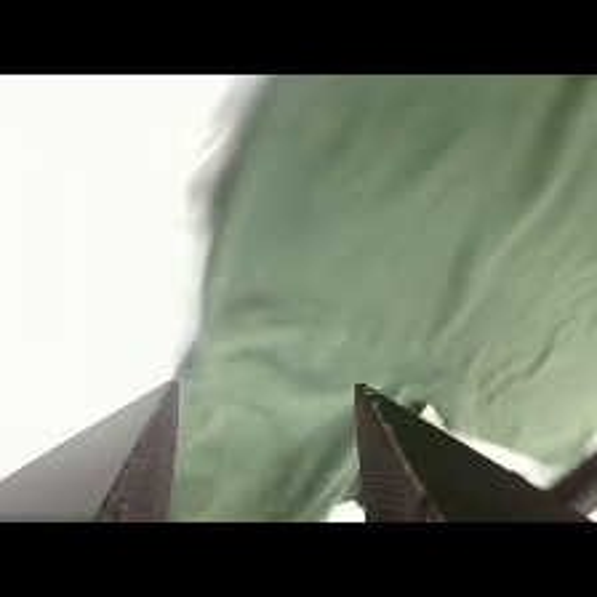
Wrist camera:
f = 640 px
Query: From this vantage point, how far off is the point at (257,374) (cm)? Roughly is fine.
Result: 28
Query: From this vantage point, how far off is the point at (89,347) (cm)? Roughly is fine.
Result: 22
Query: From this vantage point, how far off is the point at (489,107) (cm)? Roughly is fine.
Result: 24
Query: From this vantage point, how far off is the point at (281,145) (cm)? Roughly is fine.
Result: 20
